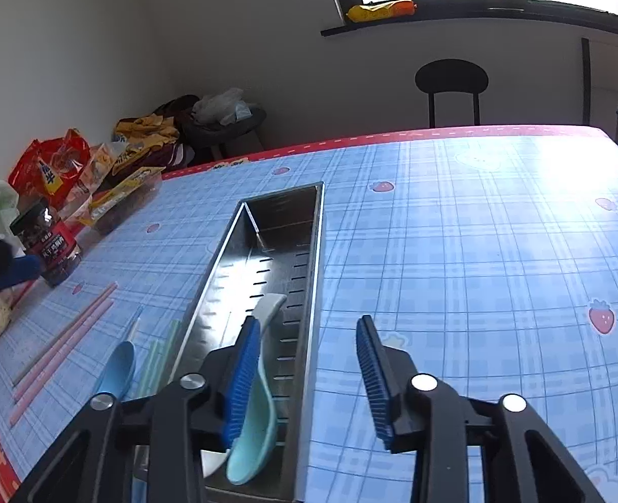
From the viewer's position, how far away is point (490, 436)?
60 mm

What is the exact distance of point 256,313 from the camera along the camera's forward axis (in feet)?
0.702

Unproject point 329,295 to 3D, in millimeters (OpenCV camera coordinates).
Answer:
(16, 35, 249)

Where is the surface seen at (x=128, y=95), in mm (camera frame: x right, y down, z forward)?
(-748, -640, 1014)

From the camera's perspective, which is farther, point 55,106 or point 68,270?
point 55,106

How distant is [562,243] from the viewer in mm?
205

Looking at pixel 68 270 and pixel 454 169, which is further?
pixel 68 270

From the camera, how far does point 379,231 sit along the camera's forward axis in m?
0.292

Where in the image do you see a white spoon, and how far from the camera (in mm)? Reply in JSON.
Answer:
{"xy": [272, 306], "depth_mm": 216}

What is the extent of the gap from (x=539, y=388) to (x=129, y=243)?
533mm

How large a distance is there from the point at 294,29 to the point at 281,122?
1.338ft

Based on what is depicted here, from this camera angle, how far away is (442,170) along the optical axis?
347 mm

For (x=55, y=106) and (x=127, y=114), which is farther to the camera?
(x=127, y=114)

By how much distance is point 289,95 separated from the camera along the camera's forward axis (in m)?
1.156

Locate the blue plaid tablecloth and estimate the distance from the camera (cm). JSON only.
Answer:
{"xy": [485, 260], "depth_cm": 22.4}

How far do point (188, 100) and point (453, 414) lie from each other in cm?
138.9

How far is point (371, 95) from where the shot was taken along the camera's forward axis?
3.508 feet

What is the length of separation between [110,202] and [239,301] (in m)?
0.424

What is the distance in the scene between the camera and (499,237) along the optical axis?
0.238 metres
